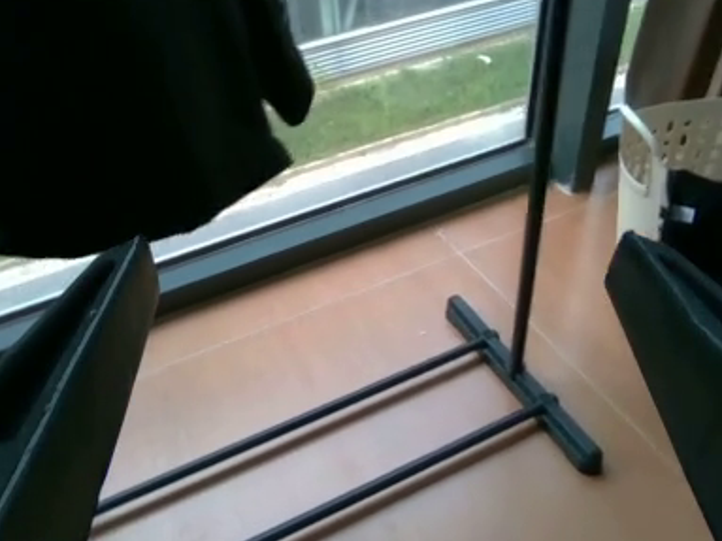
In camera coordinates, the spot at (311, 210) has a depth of 134.4 centimeters.
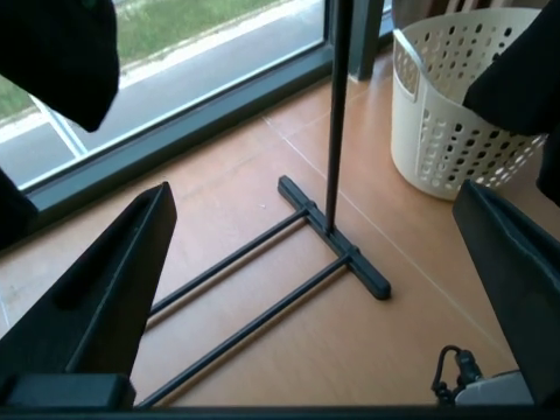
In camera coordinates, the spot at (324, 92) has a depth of 120.6 centimeters.
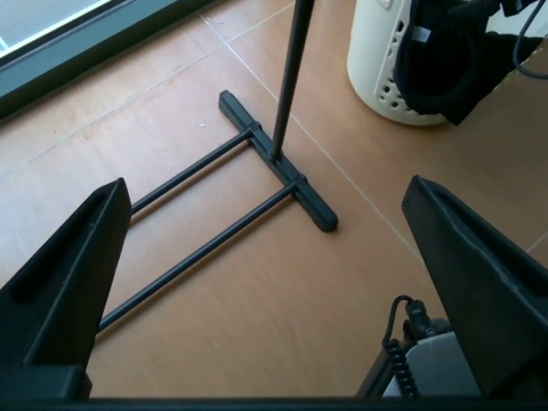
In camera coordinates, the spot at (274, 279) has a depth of 73.5 centimeters.
